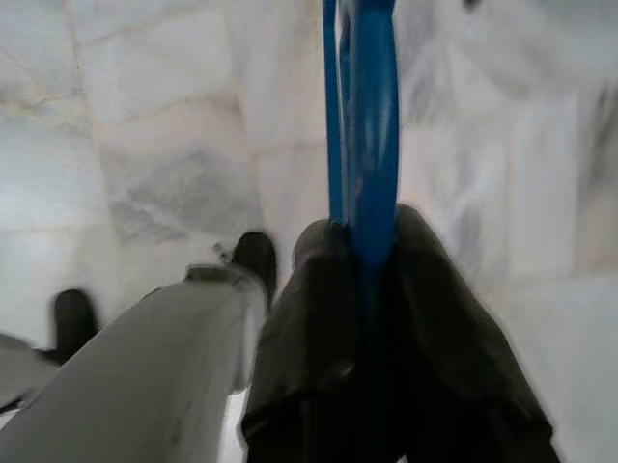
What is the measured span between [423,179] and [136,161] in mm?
490

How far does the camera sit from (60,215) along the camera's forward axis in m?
0.662

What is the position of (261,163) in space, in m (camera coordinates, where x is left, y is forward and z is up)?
(0.079, 0.661, 0.109)

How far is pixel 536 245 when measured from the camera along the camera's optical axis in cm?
67.5

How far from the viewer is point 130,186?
0.660 m

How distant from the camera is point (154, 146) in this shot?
25.96 inches

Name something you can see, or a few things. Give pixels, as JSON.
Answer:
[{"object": "blue hanger", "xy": [364, 124]}]

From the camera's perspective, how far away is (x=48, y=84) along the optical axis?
26.00 inches

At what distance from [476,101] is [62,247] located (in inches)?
29.70

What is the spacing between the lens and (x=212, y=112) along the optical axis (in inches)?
25.97

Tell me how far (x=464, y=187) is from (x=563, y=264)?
0.222 meters

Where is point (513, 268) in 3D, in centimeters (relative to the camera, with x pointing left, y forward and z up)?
(-35.9, 67.5, -7.1)

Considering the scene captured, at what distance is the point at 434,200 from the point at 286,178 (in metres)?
0.256

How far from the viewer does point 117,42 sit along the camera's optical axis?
65.8cm

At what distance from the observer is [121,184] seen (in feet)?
2.166

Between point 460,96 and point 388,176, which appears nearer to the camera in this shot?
point 388,176

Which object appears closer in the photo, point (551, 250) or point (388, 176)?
point (388, 176)
